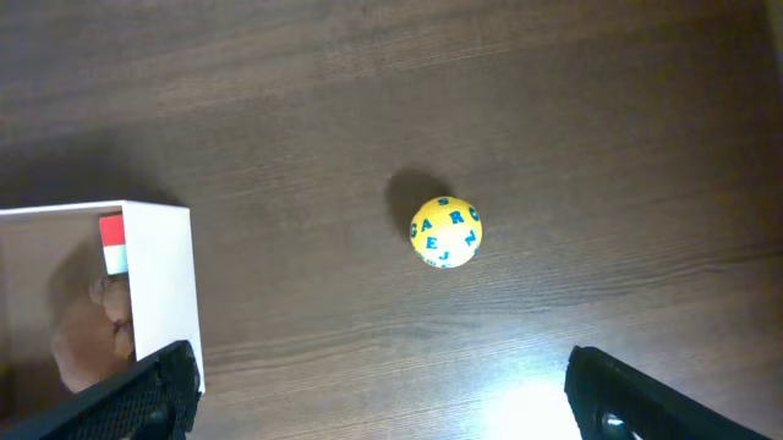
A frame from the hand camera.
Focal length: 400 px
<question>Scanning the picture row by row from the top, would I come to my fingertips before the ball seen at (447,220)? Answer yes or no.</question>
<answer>No.</answer>
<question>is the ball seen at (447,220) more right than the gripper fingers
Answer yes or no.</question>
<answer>Yes.</answer>
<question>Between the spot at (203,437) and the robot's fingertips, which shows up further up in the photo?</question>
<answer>The robot's fingertips.</answer>
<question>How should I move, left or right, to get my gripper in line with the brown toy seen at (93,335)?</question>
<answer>left</answer>
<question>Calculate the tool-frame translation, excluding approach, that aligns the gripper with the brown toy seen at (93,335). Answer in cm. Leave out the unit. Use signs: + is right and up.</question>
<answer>(-24.8, -15.5)</answer>
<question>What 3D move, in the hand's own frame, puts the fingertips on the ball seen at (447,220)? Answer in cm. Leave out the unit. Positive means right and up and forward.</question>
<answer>(5.0, -7.4, 24.2)</answer>
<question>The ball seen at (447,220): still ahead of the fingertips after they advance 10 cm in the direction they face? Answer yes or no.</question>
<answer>Yes.</answer>
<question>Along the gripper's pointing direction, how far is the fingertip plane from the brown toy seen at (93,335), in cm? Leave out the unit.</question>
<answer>18.5</answer>
